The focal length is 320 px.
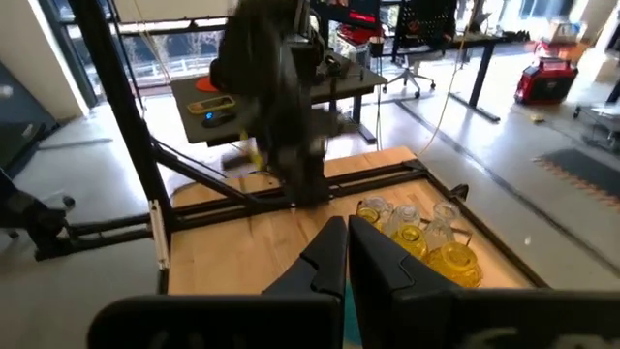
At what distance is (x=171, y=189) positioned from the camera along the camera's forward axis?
94.4cm

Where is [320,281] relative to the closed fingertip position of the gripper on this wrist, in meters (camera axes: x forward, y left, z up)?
(-0.047, 0.010, -0.003)

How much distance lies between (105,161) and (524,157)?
3.489 metres

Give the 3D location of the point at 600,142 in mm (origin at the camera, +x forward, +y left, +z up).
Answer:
(2767, -2521, 295)

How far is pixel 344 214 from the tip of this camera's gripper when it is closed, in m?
0.730

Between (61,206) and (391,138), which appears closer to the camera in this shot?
(61,206)

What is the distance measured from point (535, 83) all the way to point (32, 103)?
5.020 metres

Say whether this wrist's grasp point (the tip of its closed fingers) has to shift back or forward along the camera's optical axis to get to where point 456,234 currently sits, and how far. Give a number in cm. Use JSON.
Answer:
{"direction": "forward", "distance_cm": 42.8}

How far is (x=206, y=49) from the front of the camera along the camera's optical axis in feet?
11.151

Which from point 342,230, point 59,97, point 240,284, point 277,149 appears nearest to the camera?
point 342,230

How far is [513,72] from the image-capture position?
4096 millimetres

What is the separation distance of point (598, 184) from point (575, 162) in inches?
11.76

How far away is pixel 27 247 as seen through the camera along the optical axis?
1777mm

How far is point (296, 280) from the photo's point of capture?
2.46 inches

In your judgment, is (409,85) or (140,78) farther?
(409,85)

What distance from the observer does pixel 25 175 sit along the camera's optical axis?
2418 millimetres

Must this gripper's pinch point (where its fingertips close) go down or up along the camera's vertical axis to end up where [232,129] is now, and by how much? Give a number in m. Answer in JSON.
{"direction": "up", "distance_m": 0.177}

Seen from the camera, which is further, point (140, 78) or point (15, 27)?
point (140, 78)

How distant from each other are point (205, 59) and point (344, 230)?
3.806 meters

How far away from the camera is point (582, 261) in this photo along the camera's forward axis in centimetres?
174.9

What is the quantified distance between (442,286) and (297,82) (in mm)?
284

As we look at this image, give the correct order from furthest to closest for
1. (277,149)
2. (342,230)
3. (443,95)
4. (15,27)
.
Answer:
(443,95) → (15,27) → (277,149) → (342,230)

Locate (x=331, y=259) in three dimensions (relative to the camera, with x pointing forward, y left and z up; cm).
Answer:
(7.2, -0.4, -1.9)

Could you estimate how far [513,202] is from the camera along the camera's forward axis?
85.18 inches

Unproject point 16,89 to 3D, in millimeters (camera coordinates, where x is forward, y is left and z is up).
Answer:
(2820, 2705, 773)

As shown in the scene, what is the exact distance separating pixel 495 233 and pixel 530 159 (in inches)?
90.33

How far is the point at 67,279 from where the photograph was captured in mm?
1606
